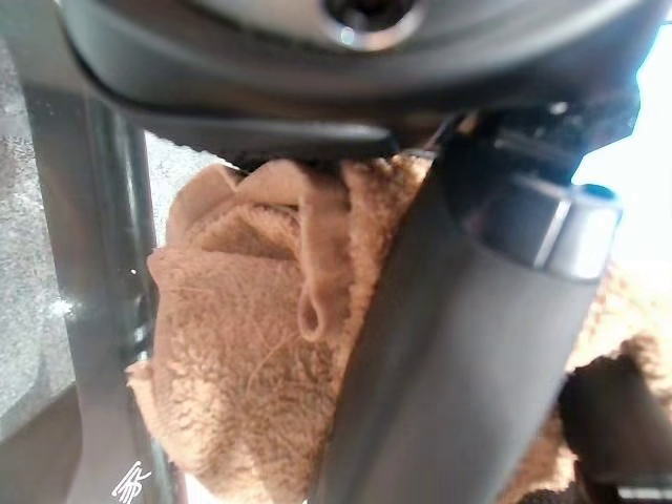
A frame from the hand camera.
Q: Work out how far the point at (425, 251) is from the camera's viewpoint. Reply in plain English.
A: Close to 63 millimetres.
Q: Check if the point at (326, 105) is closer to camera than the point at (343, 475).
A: yes
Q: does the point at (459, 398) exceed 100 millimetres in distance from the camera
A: no
